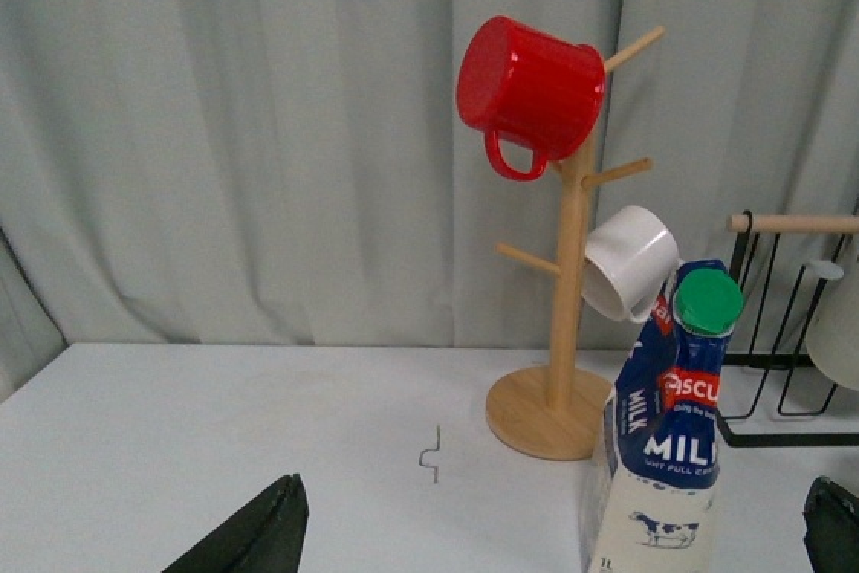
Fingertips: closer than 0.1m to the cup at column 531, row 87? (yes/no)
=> no
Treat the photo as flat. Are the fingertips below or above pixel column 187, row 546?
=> above
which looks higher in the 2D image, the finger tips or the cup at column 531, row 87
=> the cup at column 531, row 87
